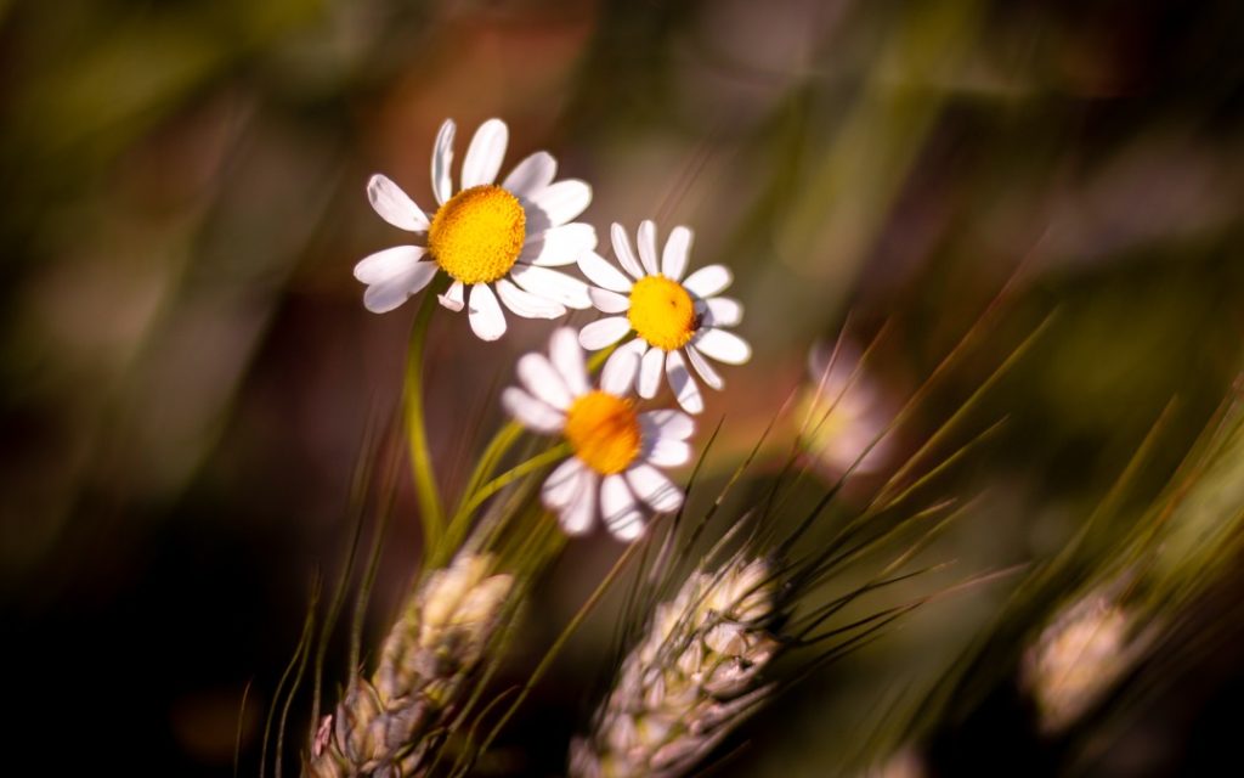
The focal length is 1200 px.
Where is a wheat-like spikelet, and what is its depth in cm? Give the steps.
Position in the image: (1081, 658)
Opposite edges: (1038, 712), (1125, 607)
Size in pixels = √((1125 - 1038)² + (712 - 607)²) = 136 px
Physical size ≈ 1.5 cm
Depth = focal length · physical size / size in pixels = 1200 · 1.5 / 136 = 13.2 cm
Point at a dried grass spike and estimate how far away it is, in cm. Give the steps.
Position in the image: (686, 676)
Opposite edges: (608, 776), (769, 567)
Size in pixels = √((769 - 608)² + (776 - 567)²) = 264 px
Physical size ≈ 2.4 cm
Depth = focal length · physical size / size in pixels = 1200 · 2.4 / 264 = 10.9 cm
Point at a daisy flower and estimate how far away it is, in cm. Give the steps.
Position in the image: (484, 236)
Opposite edges: (355, 265), (591, 227)
Size in pixels = √((591 - 355)² + (265 - 227)²) = 239 px
Physical size ≈ 2.2 cm
Depth = focal length · physical size / size in pixels = 1200 · 2.2 / 239 = 11.0 cm
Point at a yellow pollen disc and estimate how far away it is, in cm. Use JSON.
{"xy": [478, 235], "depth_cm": 10.9}
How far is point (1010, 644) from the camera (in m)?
0.13
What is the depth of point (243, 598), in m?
0.13
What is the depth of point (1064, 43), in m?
0.15
